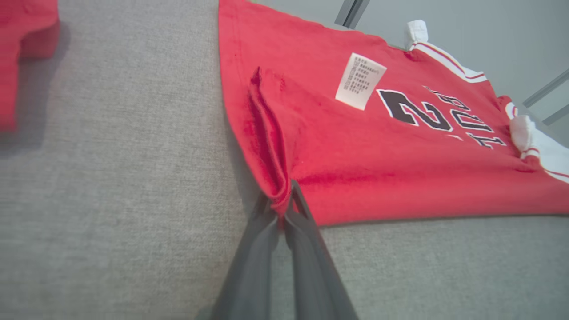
Was the camera aimed too far left to have the garment seen at (414,157) centred?
yes

Were the garment seen at (414,157) exchanged with an item placed at the very middle of the picture, in which direction, left or right, would the garment seen at (414,157) be carried?
left

